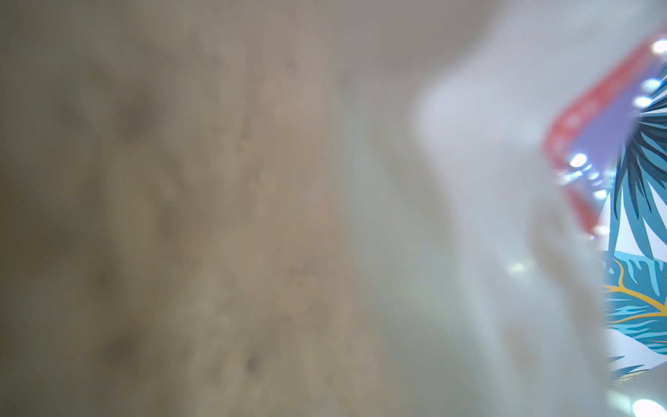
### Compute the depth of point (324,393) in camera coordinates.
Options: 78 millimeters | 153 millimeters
78 millimeters

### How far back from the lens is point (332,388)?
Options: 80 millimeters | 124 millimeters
80 millimeters

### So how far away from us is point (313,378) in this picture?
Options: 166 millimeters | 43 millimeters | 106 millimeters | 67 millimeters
67 millimeters

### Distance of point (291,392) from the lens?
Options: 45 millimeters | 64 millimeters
64 millimeters

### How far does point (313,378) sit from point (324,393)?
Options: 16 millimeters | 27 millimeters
16 millimeters

